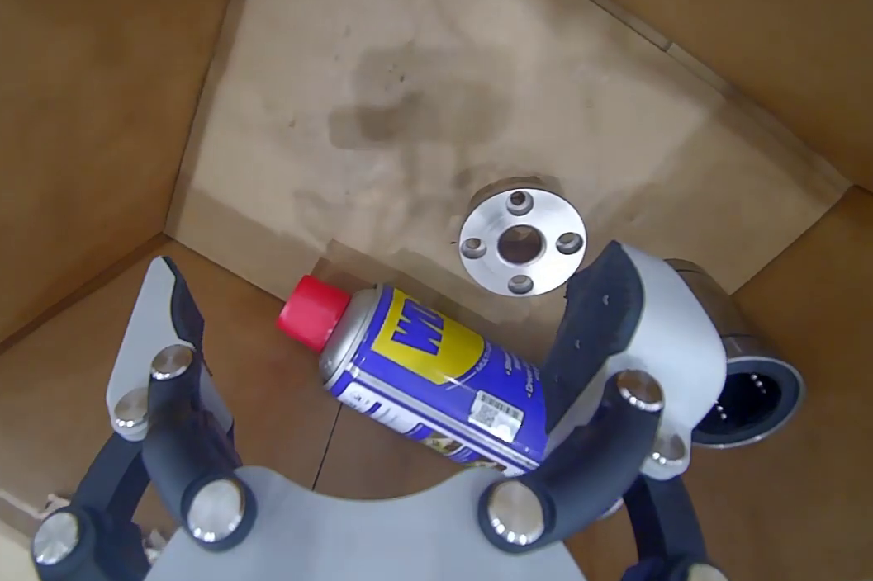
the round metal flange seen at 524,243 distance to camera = 8.0in.
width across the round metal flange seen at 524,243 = 2.5in.
